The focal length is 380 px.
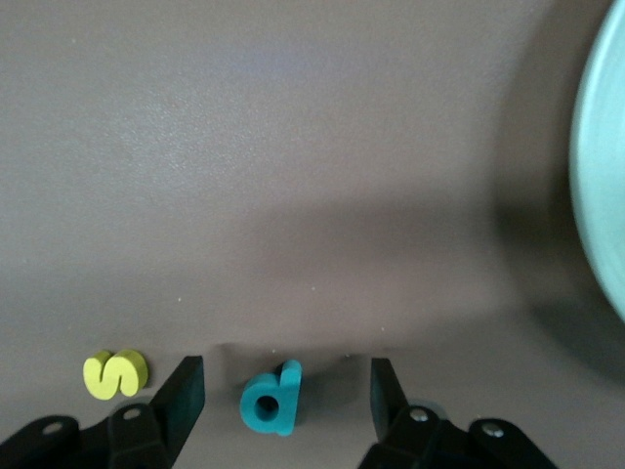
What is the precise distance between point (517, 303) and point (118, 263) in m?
0.168

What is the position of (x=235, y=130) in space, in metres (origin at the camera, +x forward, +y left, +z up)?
(0.151, 0.032, 0.042)

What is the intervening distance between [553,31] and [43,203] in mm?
215

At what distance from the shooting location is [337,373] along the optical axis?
16.4cm

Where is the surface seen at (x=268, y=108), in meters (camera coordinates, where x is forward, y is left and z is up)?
(0.149, 0.019, 0.050)

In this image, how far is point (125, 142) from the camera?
0.155 m

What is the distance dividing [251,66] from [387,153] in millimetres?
63

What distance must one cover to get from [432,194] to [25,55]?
17.3cm

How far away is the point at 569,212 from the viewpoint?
147mm

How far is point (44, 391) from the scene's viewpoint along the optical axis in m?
0.174

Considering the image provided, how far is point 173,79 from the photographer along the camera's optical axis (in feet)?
0.492

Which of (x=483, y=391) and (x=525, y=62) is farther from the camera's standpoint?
(x=483, y=391)

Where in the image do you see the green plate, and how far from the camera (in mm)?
(601, 195), 130 mm

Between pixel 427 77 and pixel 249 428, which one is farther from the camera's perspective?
pixel 249 428

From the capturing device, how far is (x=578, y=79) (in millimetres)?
140

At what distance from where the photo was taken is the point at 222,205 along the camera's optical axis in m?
0.156

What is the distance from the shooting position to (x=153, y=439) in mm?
99
